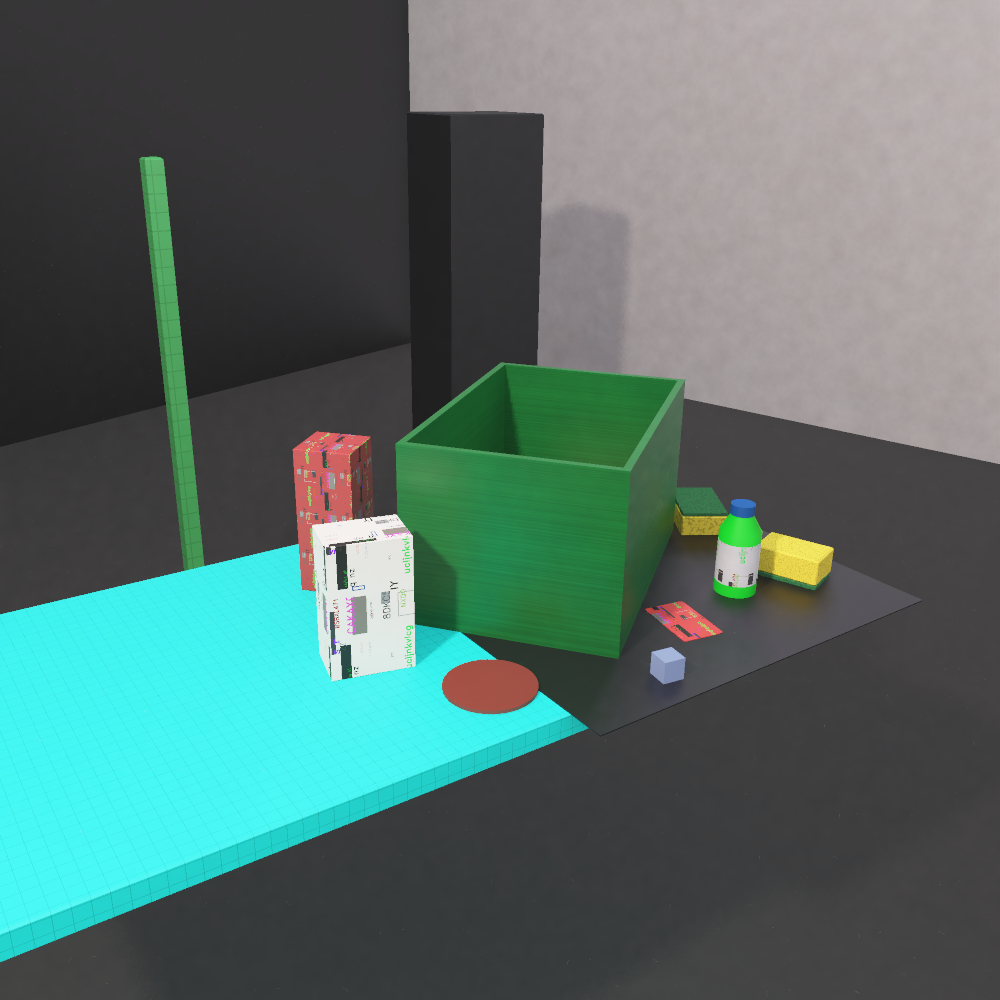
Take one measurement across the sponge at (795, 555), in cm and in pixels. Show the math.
Actual span ≈ 6.0 cm
Opposite edges: (789, 583), (800, 539)
Apparent span = √((800 − 789)² + (583 − 539)²) = 45 px
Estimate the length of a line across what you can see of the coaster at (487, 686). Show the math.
Actual span ≈ 10.0 cm
Opposite edges: (442, 686), (538, 686)
Apparent span = 538 − 442 = 96 px
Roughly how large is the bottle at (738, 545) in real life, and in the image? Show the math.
Actual span ≈ 12.4 cm
Opposite edges: (733, 597), (744, 499)
Apparent span = √((744 − 733)² + (597 − 499)²) = 99 px
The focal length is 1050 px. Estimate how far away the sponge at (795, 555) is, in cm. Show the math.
Distance from the camera = focal length × actual span ÷ apparent span = 1050 × 6.0 ÷ 45 = 140.0 cm
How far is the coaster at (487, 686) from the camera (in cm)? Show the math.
Distance from the camera = focal length × actual span ÷ apparent span = 1050 × 10.0 ÷ 96 = 109.4 cm
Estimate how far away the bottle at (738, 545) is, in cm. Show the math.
Distance from the camera = focal length × actual span ÷ apparent span = 1050 × 12.4 ÷ 99 = 131.5 cm
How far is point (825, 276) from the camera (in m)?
4.281
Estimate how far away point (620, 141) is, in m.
4.686
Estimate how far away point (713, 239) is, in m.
4.541
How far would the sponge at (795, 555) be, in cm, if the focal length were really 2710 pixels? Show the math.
Distance from the camera = focal length × actual span ÷ apparent span = 2710 × 6.0 ÷ 45 = 361.3 cm
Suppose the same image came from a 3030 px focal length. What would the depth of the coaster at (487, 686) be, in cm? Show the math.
Distance from the camera = focal length × actual span ÷ apparent span = 3030 × 10.0 ÷ 96 = 315.6 cm
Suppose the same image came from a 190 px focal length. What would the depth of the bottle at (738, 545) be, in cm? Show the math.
Distance from the camera = focal length × actual span ÷ apparent span = 190 × 12.4 ÷ 99 = 23.8 cm
